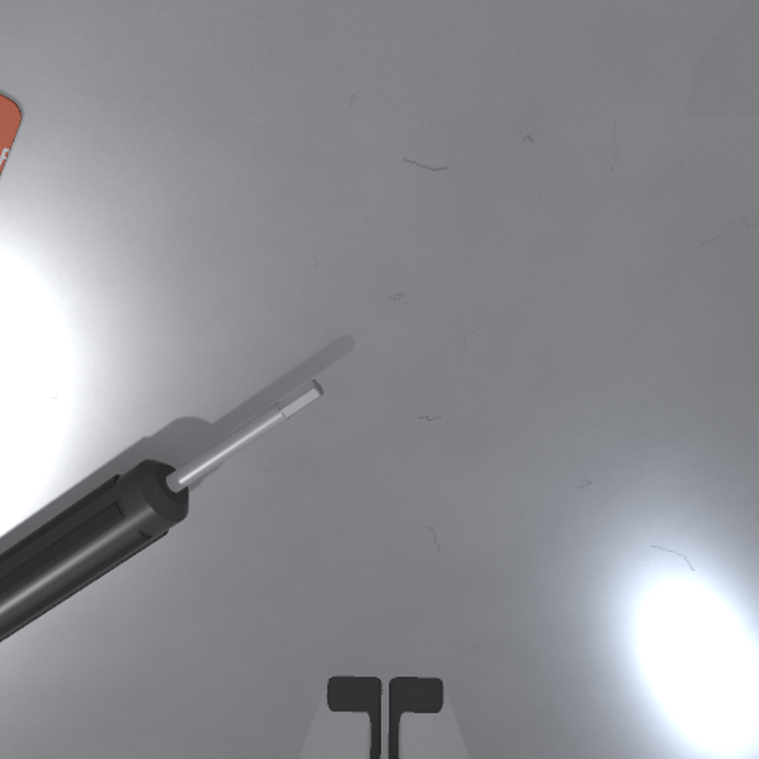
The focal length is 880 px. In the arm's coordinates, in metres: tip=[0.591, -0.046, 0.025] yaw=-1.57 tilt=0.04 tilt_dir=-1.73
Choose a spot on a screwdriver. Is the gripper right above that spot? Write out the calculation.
Screwdriver: at (90, 538)
Spot straight below the gripper: (372, 379)
Offset right in the image ≈ -0.066 m
Offset up in the image ≈ -0.032 m
Image right, in the arm's axes = (cos(yaw), sin(yaw)) = (cos(-1.57), sin(-1.57)) = (0.001, -1.000)
Image up, in the arm's axes = (-sin(yaw), cos(yaw)) = (1.000, 0.001)
Move = offset right · image right + offset up · image up = -0.066 · (0.001, -1.000) + (-0.032) · (1.000, 0.001) = (-0.032, 0.066) m
Target = tip + move = (0.591, -0.046) + (-0.032, 0.066) = (0.559, 0.020) m
Distance to move = √((-0.032)² + 0.066²) = 0.073 m
Lined up (within 0.02 m)? 0.073 ≥ 0.02, so no
